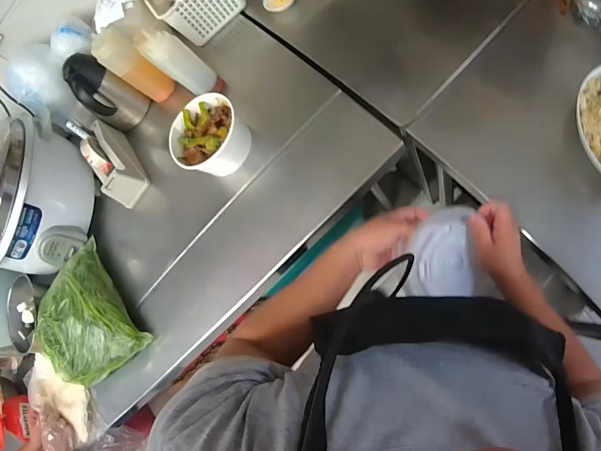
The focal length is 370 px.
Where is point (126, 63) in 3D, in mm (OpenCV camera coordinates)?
(-353, -307, 633)

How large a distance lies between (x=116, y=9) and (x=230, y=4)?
25.6 cm

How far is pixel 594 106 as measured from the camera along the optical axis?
372mm

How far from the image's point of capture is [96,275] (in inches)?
26.18

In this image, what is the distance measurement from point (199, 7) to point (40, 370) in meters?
0.945

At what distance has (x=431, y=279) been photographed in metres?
0.433

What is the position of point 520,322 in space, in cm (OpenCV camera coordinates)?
(20.3, 9.8, 30.0)

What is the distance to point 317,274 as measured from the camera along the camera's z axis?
44.8 centimetres

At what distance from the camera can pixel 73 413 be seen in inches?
25.58

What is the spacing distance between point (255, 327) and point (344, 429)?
203 millimetres

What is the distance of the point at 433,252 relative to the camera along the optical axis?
432 mm

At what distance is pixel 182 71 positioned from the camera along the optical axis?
1.982ft

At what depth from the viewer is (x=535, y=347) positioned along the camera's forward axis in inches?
10.79

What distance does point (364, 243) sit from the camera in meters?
0.455

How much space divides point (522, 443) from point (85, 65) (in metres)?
0.880

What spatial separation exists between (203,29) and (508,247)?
72.1cm

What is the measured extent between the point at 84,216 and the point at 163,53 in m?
0.405

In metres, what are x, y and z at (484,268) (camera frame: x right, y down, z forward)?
(0.227, 0.059, 0.424)
